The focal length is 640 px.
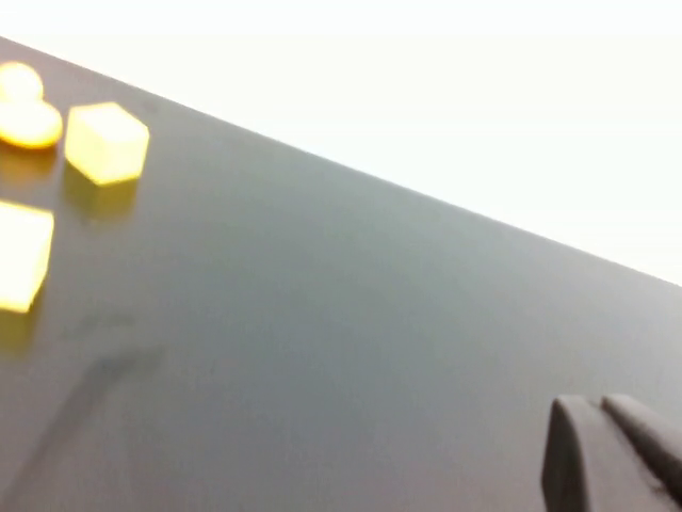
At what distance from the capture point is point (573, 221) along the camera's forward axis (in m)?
0.68

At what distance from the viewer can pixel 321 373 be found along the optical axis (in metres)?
0.38

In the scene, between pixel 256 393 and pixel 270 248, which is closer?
pixel 256 393

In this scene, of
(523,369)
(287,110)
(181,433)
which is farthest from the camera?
(287,110)

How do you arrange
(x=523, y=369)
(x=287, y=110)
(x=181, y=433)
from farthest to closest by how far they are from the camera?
(x=287, y=110)
(x=523, y=369)
(x=181, y=433)

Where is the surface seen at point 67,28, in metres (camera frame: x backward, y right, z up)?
(-0.593, -0.241, 0.215)

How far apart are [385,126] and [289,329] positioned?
0.30m

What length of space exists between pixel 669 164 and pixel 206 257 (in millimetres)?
473

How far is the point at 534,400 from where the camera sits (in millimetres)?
432

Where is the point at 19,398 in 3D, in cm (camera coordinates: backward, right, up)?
(-28.8, -13.9, -6.0)

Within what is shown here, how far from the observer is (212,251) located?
437 mm

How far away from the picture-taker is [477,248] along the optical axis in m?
0.59

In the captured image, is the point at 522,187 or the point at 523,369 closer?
the point at 523,369

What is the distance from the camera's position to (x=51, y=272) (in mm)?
360

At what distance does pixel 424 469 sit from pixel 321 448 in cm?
5.9

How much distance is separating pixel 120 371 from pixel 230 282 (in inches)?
4.33

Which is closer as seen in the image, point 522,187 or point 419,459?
point 419,459

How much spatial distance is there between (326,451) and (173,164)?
27.6 centimetres

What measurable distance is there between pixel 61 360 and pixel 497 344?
29.7 cm

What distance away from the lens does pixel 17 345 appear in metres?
0.31

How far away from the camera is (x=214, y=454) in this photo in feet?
1.00

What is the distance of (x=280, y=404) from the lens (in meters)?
0.35

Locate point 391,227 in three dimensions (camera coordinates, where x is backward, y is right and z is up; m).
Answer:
(-0.564, 0.052, 0.031)
